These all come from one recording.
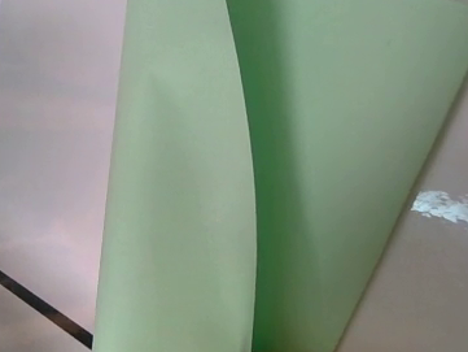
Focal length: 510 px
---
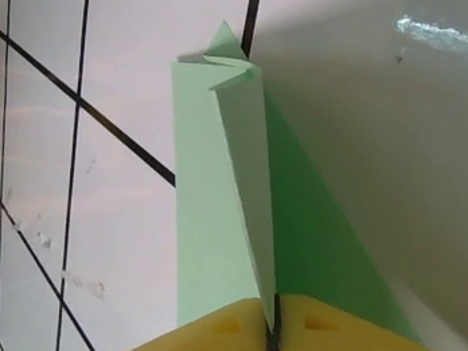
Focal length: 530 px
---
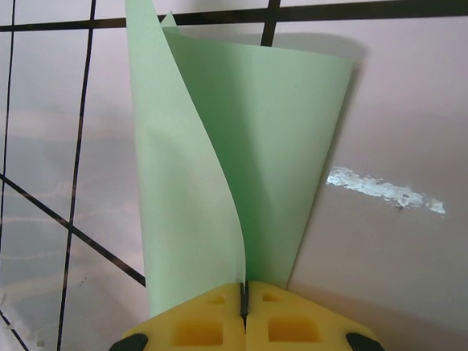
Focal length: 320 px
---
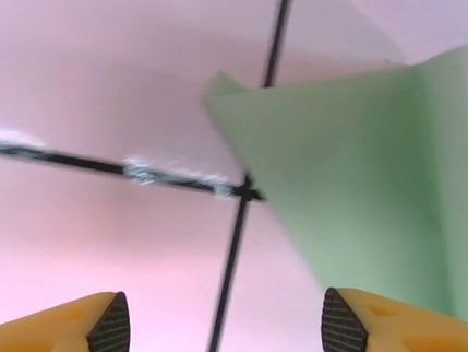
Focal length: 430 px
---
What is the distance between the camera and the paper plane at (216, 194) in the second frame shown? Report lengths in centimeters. 14.9
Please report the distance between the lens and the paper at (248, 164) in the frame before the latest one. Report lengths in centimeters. 8.7
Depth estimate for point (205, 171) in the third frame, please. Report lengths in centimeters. 9.0
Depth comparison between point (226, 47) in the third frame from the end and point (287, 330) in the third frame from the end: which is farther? point (226, 47) in the third frame from the end
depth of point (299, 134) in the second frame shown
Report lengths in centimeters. 12.1
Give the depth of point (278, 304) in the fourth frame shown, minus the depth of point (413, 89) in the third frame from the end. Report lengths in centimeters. 6.2
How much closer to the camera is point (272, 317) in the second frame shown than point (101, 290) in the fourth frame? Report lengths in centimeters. 5.6
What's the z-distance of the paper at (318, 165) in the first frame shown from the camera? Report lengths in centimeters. 8.4
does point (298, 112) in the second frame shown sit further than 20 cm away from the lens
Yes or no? No
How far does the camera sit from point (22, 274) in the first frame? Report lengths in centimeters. 14.4
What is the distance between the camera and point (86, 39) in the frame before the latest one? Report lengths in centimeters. 15.2
